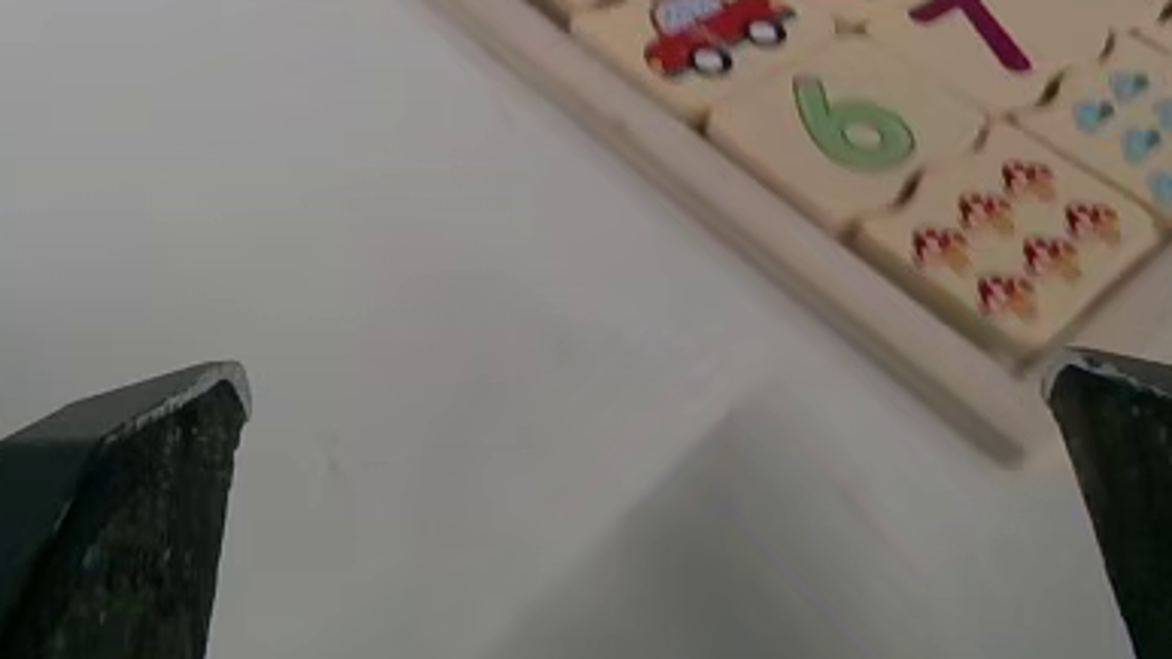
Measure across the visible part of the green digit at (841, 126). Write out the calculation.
True span ≈ 1.7 cm
Opposite edges: (799, 110), (909, 154)
Span in the image = √((909 - 799)² + (154 - 110)²) = 118 px
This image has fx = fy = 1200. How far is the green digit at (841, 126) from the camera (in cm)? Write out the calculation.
Distance = focal length · true span / span in the image = 1200 · 1.7 / 118 = 17.3 cm
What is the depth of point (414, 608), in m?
0.121
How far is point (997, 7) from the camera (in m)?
0.196
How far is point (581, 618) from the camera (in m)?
0.122
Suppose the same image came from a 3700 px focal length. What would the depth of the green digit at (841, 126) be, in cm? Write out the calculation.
Distance = focal length · true span / span in the image = 3700 · 1.7 / 118 = 53.3 cm
